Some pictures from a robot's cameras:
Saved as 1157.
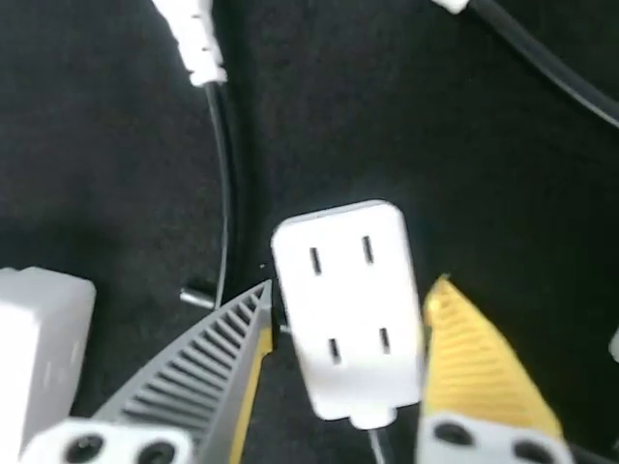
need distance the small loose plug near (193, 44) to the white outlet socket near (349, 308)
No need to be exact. Around 74 mm
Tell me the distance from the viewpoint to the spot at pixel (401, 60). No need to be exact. Around 109 mm
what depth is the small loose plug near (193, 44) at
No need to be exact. Around 104 mm
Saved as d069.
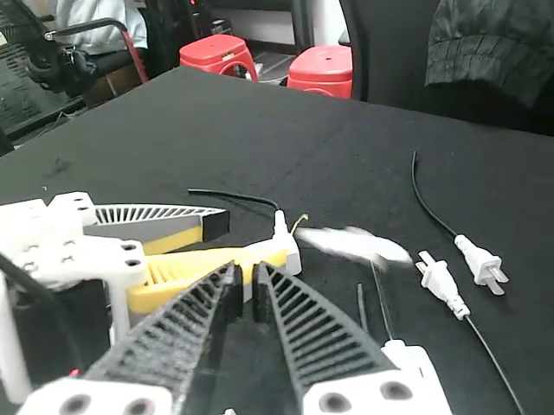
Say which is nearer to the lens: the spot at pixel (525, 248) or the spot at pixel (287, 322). The spot at pixel (287, 322)
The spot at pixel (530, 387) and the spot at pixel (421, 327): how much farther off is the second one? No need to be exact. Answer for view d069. Around 37 mm
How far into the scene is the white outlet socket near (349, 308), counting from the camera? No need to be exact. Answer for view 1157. Around 110 mm
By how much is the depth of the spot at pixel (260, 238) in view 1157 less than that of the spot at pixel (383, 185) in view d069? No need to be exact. 241 mm
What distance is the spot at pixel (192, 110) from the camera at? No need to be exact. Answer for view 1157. Around 113 mm
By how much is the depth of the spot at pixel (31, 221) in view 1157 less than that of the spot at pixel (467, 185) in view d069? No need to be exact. 221 mm
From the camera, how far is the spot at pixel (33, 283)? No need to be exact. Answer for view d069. Around 114 mm
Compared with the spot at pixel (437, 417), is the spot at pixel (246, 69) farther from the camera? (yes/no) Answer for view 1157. Yes
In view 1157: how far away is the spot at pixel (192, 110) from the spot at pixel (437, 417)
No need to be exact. Around 89 mm
